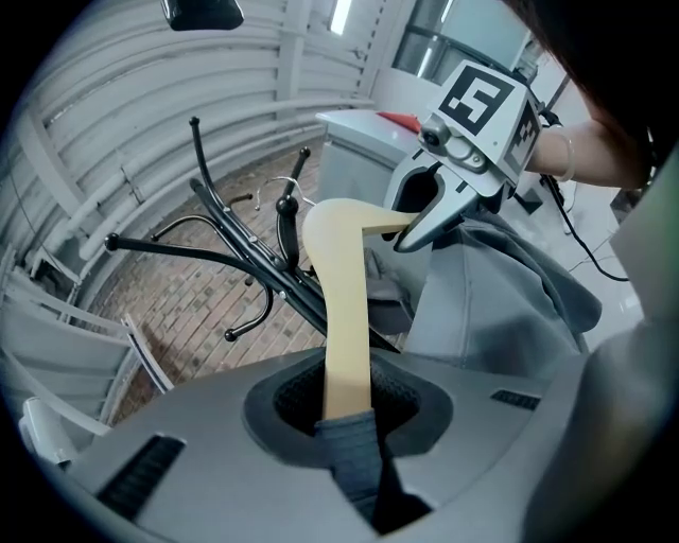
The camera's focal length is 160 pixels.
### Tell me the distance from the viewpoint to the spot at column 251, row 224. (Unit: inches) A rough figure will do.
33 in

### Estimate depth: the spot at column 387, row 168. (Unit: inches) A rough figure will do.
11 in

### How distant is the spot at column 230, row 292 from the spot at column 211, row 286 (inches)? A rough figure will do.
4 in

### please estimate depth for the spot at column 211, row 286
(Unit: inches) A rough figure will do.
25 in

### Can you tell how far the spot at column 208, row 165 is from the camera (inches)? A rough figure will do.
31 in

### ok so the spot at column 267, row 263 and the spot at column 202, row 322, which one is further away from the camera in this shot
the spot at column 202, row 322

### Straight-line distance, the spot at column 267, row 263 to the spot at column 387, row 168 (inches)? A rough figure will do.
11 in

